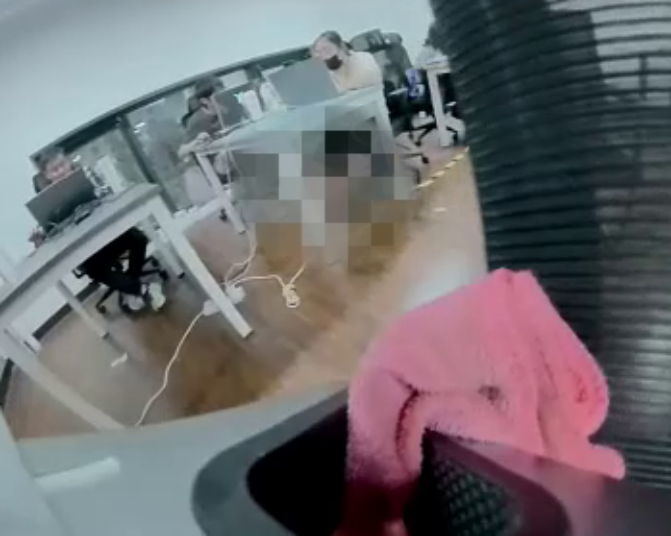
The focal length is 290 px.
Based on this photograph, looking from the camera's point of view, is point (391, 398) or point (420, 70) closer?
point (391, 398)

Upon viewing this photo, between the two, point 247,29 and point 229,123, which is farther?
point 247,29

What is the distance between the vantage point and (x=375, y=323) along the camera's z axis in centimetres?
118.9

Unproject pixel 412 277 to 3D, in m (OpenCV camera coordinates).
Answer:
(0.359, 0.048, 1.329)

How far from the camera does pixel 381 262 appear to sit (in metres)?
1.492

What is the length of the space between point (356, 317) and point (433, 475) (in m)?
1.181

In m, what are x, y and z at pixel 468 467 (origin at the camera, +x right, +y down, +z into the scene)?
(0.033, 0.054, 0.064)

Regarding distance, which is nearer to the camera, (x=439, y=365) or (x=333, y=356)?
(x=439, y=365)

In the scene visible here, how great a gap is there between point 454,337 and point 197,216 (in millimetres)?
3291

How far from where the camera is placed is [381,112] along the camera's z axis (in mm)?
1577

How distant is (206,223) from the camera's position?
280.6 cm

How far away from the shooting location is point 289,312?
142.2 cm

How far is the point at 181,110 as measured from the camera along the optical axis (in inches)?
105.65

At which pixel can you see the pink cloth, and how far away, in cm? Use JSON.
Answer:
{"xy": [485, 377], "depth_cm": 8.9}

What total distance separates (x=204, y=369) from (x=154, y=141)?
250.8 centimetres

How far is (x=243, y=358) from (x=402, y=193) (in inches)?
57.12

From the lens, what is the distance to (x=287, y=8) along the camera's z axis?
9.161 feet

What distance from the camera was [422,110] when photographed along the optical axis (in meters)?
2.522
